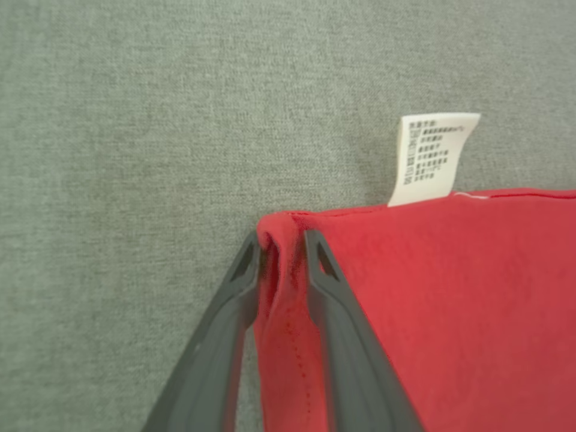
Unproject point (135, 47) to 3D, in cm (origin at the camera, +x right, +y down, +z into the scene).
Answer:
(-5.5, -6.1, 10.0)

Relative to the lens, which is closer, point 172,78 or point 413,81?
point 172,78

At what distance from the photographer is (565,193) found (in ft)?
0.420

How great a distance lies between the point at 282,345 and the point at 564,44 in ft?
0.701

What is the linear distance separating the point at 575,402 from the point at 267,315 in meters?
0.136

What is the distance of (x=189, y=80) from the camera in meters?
0.102

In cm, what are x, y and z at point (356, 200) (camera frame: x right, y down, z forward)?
(2.5, -0.6, 10.7)

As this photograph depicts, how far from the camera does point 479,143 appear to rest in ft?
0.404

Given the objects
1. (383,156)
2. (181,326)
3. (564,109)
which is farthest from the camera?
(564,109)

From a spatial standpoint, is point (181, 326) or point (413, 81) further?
point (413, 81)

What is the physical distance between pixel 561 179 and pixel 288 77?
13.2 centimetres

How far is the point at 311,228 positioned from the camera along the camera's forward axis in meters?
0.101

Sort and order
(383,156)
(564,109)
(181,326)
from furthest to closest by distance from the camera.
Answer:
1. (564,109)
2. (383,156)
3. (181,326)

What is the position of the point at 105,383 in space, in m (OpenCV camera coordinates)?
(-0.054, 0.050, 0.084)

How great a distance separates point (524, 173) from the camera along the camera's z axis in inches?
4.97

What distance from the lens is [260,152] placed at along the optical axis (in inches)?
4.05

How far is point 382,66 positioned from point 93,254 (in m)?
0.128

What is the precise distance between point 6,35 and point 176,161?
7.6 cm

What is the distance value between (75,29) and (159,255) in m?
0.088

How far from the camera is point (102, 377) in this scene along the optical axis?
0.274 ft

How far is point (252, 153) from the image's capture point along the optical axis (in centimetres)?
10.2

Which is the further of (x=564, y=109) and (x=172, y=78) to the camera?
(x=564, y=109)

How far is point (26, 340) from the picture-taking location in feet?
0.264
